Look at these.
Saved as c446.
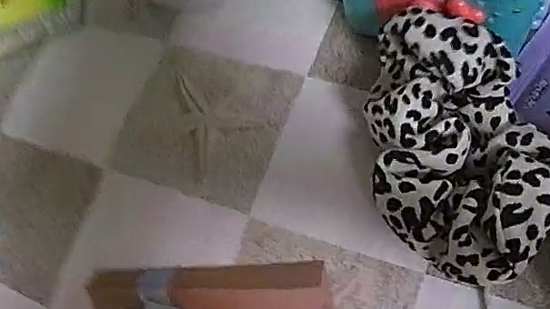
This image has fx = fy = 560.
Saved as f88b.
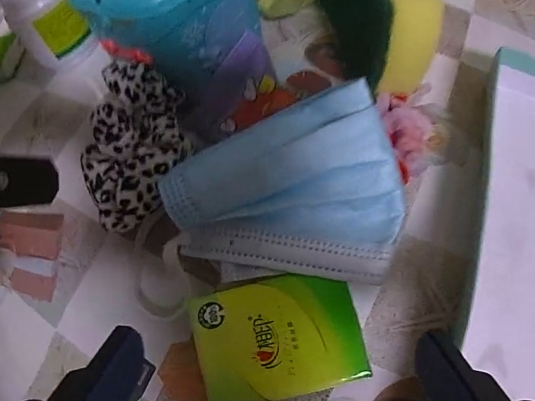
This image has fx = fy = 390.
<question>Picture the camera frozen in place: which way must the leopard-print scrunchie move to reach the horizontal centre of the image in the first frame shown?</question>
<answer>Left.</answer>
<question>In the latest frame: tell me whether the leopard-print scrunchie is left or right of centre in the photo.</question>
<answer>Left.</answer>
